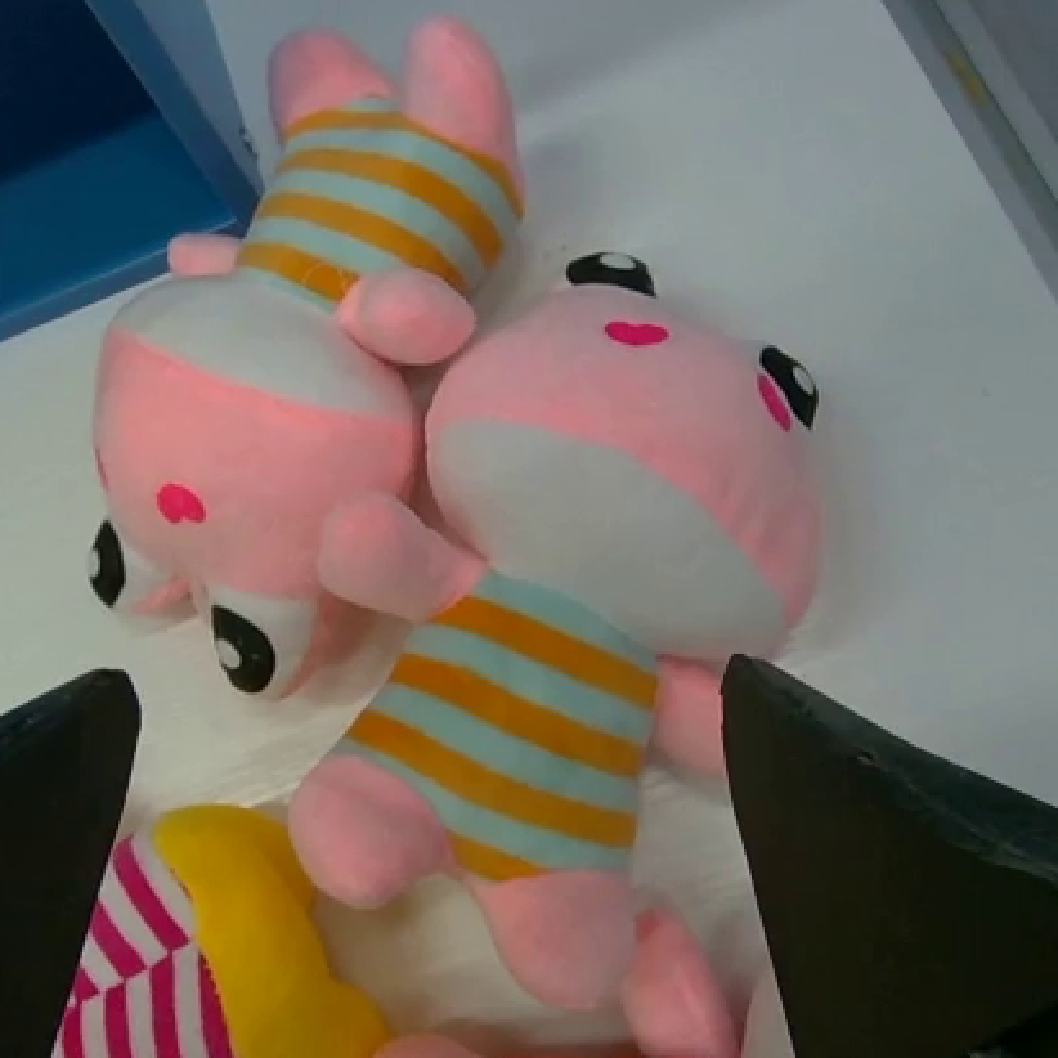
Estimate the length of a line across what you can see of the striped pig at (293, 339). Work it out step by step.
Physical size ≈ 20.2 cm
Opposite edges: (157, 613), (453, 21)
Size in the image = √((453 - 157)² + (613 - 21)²) = 662 px
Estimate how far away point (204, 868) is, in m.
0.251
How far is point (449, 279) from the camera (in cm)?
30.4
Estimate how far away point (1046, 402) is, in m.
0.317
